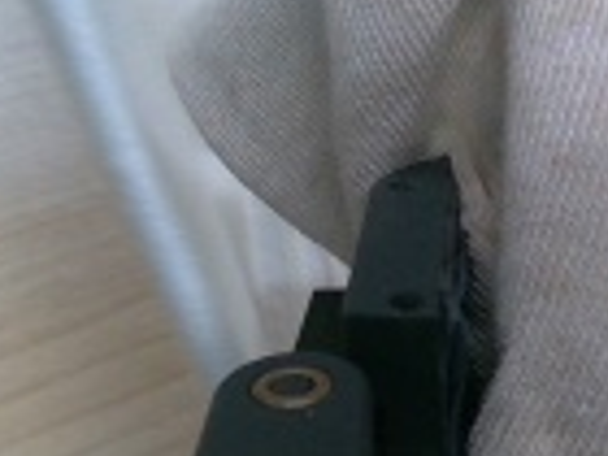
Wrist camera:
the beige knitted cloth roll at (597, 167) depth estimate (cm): 8.2
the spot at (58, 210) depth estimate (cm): 21.3
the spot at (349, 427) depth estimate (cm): 7.0
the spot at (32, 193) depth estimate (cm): 21.3
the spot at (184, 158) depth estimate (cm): 21.3
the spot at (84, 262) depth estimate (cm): 21.4
